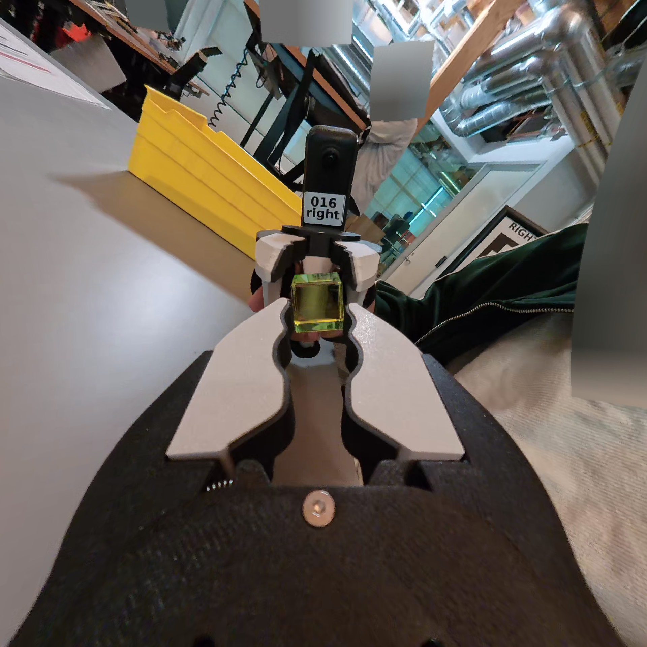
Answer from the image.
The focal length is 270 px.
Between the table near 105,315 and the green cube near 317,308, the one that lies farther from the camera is the table.
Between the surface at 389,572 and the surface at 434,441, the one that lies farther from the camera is the surface at 434,441.
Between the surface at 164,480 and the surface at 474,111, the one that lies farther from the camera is the surface at 474,111.
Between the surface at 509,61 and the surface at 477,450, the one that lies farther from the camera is the surface at 509,61.
